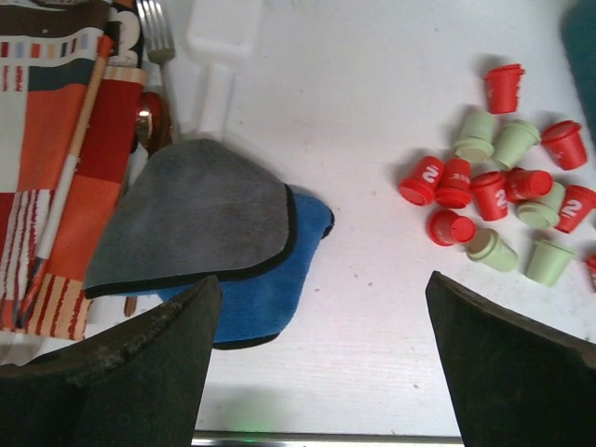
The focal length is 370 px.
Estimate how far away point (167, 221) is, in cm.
31.4
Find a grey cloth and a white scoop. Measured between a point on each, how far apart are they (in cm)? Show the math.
Grey cloth: pixel (203, 211), depth ≈ 31.7 cm
White scoop: pixel (224, 25), depth ≈ 32.0 cm
Offset in the image plane ≈ 16.6 cm
Depth offset = 32.0 - 31.7 = 0.3 cm
Total distance = √(offset in the image plane² + depth offset²) = √(16.6² + 0.3²) = 16.6 cm
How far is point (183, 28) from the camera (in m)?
0.356
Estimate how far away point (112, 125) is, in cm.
32.9
